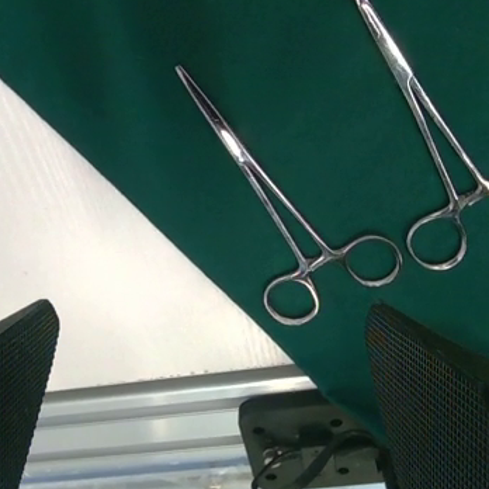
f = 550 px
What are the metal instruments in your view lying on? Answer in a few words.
A green cloth
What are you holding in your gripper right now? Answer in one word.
Nothing
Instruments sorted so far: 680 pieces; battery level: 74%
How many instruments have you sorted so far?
I have sorted 680 pieces so far.
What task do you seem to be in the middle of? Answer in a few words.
Picking up surgical instruments
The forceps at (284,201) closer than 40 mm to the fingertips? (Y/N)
N
